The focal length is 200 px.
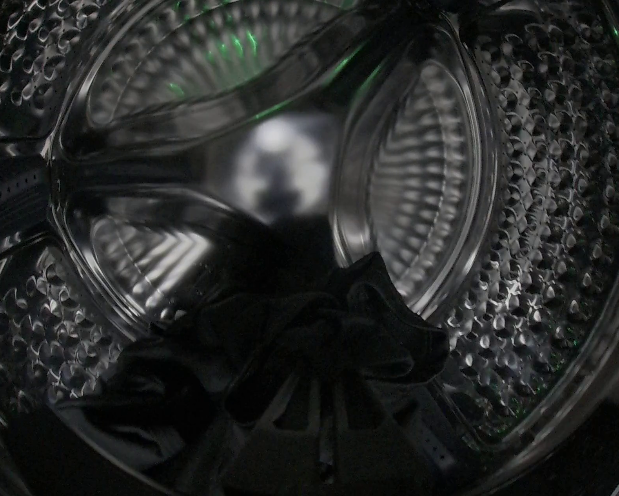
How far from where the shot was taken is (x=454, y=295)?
209mm

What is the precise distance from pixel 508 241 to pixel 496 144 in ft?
0.35

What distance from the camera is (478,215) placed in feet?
0.63

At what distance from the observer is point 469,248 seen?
204mm

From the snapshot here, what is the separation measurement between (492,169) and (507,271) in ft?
0.38

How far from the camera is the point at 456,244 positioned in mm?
216

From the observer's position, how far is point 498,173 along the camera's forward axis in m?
0.16

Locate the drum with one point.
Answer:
(557, 179)

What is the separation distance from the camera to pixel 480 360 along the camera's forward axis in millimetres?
146

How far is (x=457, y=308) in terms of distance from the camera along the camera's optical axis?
0.650 feet

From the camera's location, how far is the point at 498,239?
6.75 inches

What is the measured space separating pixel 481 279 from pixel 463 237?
0.183 feet

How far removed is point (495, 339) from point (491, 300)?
4.2cm

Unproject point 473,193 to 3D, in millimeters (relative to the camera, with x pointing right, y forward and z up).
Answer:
(194, 194, 64)

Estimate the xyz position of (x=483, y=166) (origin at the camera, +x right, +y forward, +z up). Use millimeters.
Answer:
(199, 175, 94)
